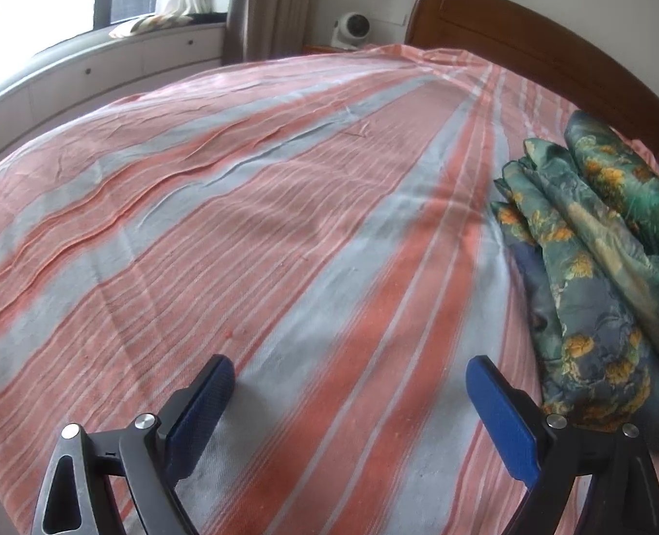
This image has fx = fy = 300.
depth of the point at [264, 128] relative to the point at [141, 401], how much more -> about 0.170 m
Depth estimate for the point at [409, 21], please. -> about 1.253 m
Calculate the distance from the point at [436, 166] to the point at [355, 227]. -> about 0.140 m
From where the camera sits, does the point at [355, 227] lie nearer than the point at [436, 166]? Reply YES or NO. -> YES
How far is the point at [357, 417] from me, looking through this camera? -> about 0.112 m
